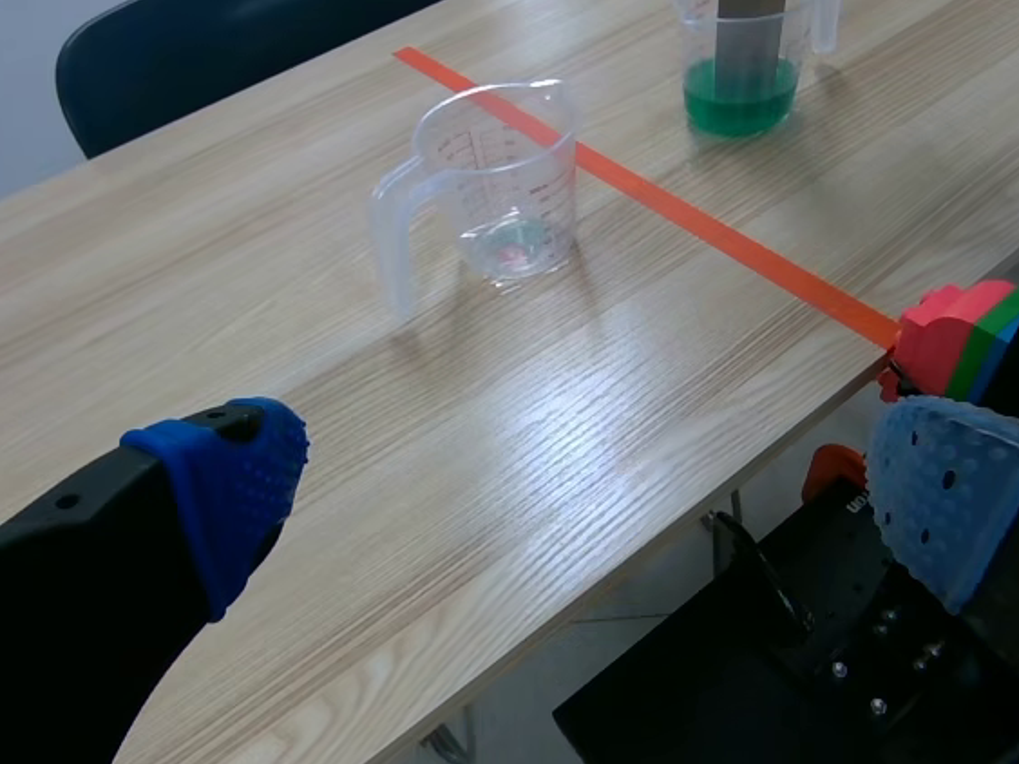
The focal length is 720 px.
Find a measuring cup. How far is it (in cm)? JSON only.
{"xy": [502, 187], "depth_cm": 37.4}
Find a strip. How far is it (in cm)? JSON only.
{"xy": [817, 292], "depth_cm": 39.0}
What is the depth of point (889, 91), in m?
0.505
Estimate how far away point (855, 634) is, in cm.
47.8
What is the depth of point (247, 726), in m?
0.285
